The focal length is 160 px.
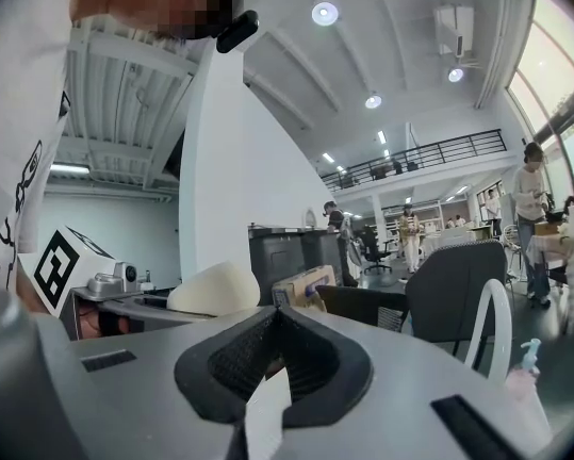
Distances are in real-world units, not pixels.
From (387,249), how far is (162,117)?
194.38 inches

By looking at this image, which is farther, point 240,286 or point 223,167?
point 223,167

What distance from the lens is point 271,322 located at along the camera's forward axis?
0.317ft

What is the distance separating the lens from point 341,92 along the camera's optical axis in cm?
380.8

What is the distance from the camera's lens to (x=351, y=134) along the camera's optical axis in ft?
16.49

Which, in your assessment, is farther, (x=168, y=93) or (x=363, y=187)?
(x=363, y=187)

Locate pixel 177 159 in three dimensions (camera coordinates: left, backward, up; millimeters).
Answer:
(1733, -2119, 1126)

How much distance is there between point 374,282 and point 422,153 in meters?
4.69

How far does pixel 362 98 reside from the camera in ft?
12.89

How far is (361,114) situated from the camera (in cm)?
443.8

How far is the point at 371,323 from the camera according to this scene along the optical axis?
0.64 meters

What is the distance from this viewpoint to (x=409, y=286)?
1.845 feet

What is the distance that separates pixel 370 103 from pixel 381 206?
3415 millimetres

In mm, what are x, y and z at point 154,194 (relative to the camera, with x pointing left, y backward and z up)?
(2801, -2783, 754)

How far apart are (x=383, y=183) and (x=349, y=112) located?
263.2 centimetres

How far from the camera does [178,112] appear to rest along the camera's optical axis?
1238mm

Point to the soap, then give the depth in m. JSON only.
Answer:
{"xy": [215, 288], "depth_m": 0.127}

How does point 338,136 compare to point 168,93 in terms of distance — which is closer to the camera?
point 168,93
